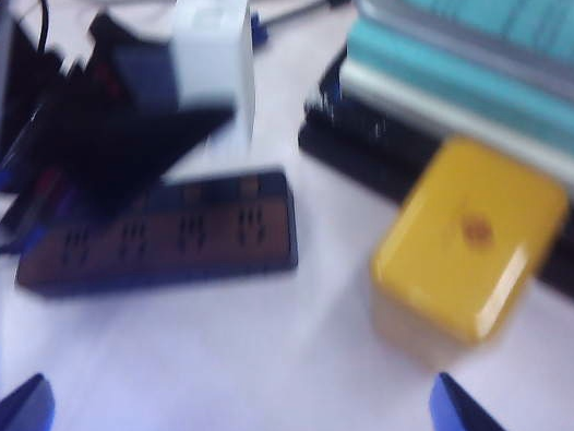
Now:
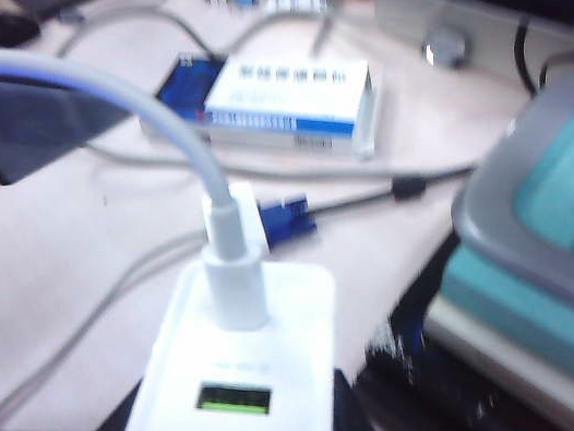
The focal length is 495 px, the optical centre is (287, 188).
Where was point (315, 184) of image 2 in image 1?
[265, 3]
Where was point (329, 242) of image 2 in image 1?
[279, 49]
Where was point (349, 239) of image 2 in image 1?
[295, 43]
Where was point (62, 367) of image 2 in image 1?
hidden
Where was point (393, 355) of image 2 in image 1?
[321, 106]
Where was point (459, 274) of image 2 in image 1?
[356, 37]
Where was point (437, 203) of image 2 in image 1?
hidden
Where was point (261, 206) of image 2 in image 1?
hidden
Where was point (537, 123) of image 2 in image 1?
out of view
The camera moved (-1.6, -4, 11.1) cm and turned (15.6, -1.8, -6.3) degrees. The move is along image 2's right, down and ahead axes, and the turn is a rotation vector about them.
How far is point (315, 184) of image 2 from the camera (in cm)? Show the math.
Same point in image 1: (265, 3)
Lens distortion: small
With the camera's turn undone = (265, 3) rotated by (-15.6, 1.8, 6.3) degrees = (294, 145)
Parallax in y = 145 − 184 = -39 px
Pixels from centre = 145 − 188 = -43 px
Depth = (focal length × move down − pixels from centre × move ahead) ÷ parallax = (495 × (-4) − (-43) × 11.1) ÷ (-39) = (-1980 − (-477.3)) ÷ (-39) = -1502.7 ÷ (-39) = 38.5 cm
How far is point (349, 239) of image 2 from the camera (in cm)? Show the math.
Same point in image 1: (295, 43)
Lens distortion: small
With the camera's turn undone = (295, 43) rotated by (-15.6, 1.8, 6.3) degrees = (318, 184)
Parallax in y = 184 − 239 = -55 px
Pixels from centre = 184 − 188 = -4 px
Depth = (focal length × move down − pixels from centre × move ahead) ÷ parallax = (495 × (-4) − (-4) × 11.1) ÷ (-55) = (-1980 − (-44.4)) ÷ (-55) = -1935.6 ÷ (-55) = 35.2 cm
